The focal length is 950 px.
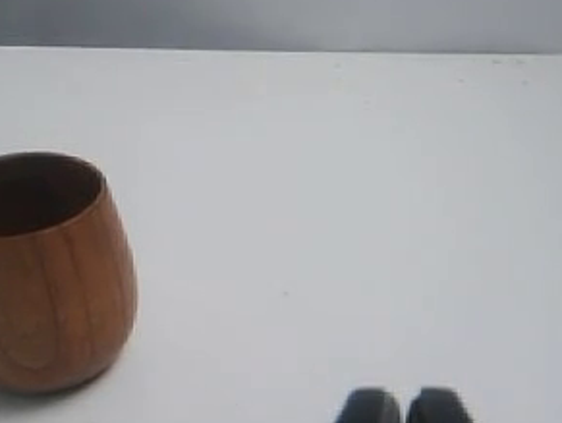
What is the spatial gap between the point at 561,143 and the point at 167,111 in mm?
248

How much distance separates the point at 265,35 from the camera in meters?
0.721

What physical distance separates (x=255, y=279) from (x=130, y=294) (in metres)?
0.081

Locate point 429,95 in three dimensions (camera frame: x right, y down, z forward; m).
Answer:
(0.100, -0.078, 0.635)

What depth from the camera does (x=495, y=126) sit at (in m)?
0.593

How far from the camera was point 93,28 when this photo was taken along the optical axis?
0.747 meters

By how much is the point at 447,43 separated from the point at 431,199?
225 mm

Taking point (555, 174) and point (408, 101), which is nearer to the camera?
point (555, 174)

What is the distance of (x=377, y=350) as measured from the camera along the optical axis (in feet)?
1.341

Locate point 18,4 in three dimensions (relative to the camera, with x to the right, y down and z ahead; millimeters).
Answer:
(-193, -153, 746)

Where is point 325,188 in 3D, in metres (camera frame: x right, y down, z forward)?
(0.025, -0.013, 0.530)

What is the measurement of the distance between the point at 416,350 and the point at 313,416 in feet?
0.195

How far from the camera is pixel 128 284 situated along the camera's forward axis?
388mm

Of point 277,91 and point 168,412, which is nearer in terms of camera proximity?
point 168,412

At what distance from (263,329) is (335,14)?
0.346m

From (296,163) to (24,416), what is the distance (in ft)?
0.756

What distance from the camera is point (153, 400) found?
38.7 centimetres

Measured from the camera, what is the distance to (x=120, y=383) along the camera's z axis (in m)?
0.396

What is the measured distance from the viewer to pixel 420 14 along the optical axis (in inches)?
27.36

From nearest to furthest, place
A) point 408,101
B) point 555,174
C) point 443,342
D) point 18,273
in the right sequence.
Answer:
point 18,273 < point 443,342 < point 555,174 < point 408,101

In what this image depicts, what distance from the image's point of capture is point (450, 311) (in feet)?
1.410

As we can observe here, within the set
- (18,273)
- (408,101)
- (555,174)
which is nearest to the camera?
(18,273)

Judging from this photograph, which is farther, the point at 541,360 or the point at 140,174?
the point at 140,174
